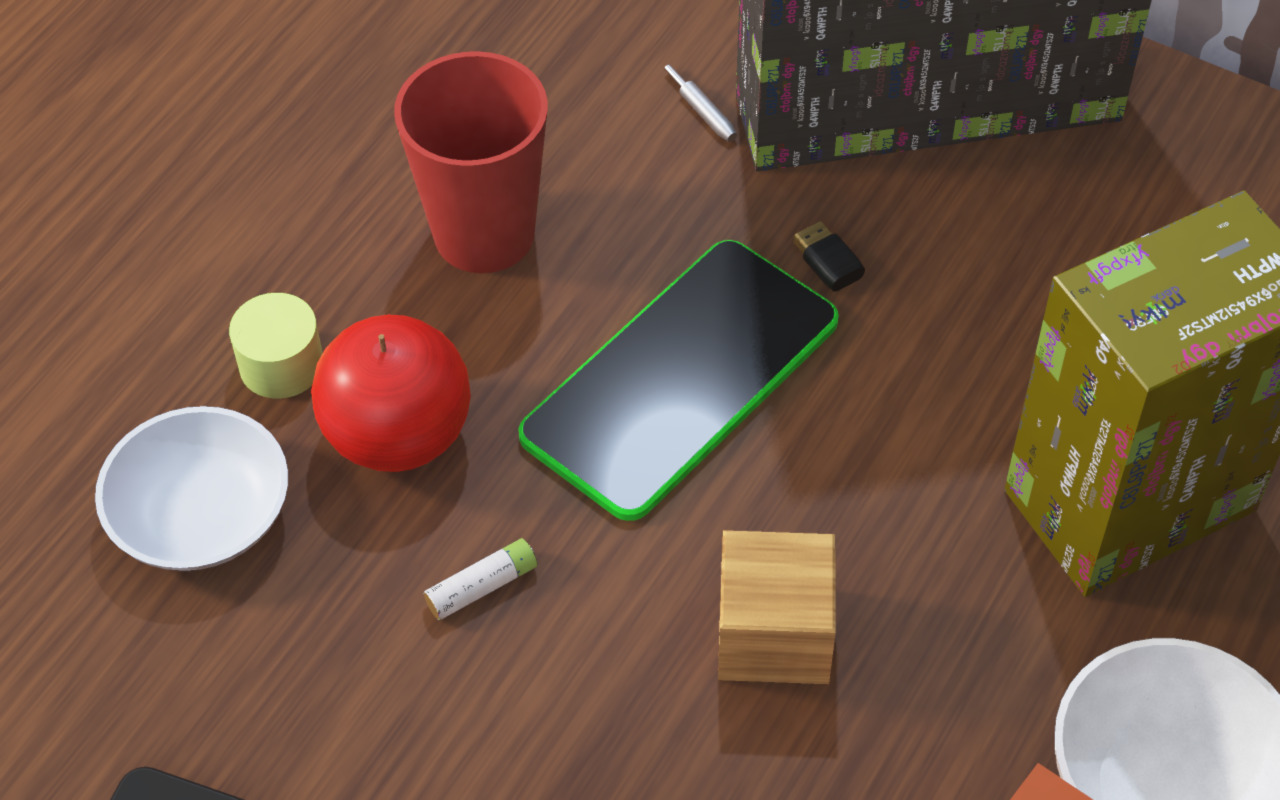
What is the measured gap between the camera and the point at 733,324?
105.2 centimetres

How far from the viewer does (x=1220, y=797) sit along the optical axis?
0.915m

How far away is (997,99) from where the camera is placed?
1.103 m

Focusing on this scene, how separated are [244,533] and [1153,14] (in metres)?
0.657

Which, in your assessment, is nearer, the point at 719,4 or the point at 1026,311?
the point at 1026,311

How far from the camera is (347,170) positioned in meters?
1.121

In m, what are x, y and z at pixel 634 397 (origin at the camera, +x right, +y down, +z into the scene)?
(-0.003, -0.001, 1.029)

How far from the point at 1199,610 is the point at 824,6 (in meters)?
0.322

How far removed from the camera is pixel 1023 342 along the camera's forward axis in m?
1.055

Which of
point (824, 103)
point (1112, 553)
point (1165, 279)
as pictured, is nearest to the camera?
point (1165, 279)

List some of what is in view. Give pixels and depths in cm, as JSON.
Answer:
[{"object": "cylinder", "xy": [276, 344], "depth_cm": 102.2}, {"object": "box", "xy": [1154, 394], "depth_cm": 85.1}]

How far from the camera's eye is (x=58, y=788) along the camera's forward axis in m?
0.927

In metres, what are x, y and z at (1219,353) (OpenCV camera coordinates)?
(0.223, -0.018, 0.855)

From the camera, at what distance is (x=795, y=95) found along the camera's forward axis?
1075 millimetres

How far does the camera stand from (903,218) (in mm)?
1099

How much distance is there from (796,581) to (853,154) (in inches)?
11.03

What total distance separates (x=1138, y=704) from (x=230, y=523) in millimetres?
404

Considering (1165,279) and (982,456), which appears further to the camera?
(982,456)
